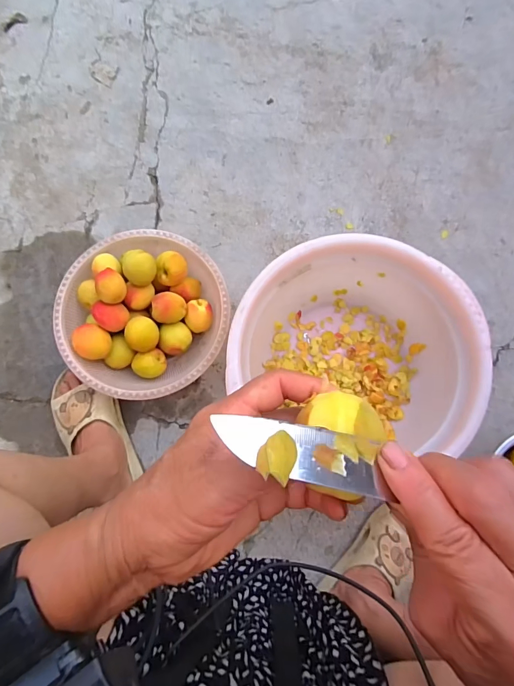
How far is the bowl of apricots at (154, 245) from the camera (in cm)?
64.9
